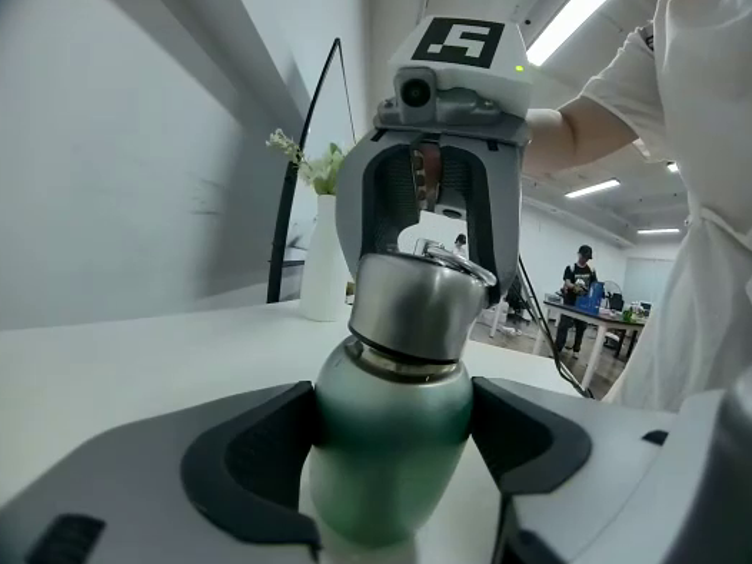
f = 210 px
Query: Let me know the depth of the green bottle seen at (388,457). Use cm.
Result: 7.5cm
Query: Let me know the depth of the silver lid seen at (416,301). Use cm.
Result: 7.8cm
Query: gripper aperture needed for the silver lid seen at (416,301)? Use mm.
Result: 51mm
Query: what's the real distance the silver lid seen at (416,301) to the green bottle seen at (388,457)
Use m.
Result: 0.069m
